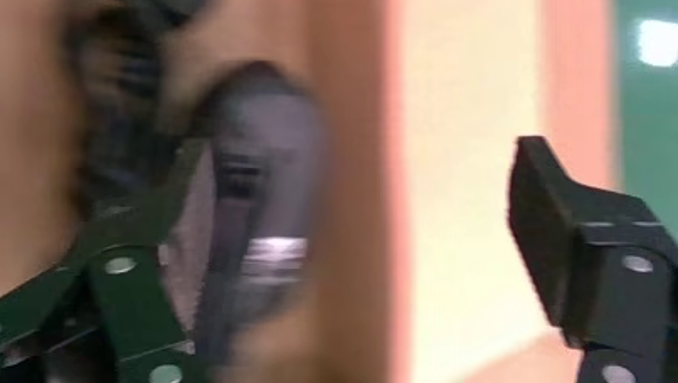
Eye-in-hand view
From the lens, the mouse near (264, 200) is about 26.3 centimeters away.
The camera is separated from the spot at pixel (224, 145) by 25.5 centimeters.
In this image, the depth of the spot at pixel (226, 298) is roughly 25.9 centimeters.
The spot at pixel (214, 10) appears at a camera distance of 28.4 centimeters.
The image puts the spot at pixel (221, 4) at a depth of 28.6 centimeters.
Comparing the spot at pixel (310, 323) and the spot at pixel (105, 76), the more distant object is the spot at pixel (310, 323).
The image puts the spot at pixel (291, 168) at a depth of 27.0 centimeters.
